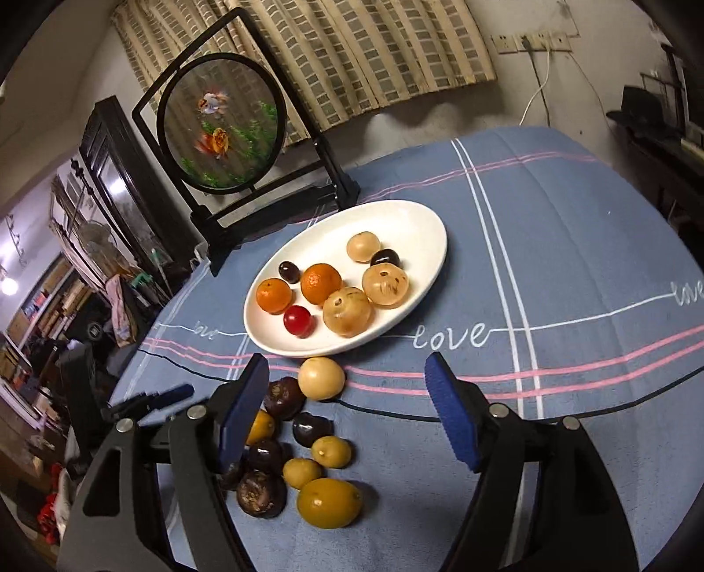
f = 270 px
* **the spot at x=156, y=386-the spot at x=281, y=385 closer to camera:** The spot at x=281, y=385.
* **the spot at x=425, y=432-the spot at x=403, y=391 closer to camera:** The spot at x=425, y=432.
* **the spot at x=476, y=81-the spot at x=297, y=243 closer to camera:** The spot at x=297, y=243.
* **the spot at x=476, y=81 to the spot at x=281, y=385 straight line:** 97.4 centimeters.
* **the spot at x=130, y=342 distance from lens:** 156.6 centimeters.
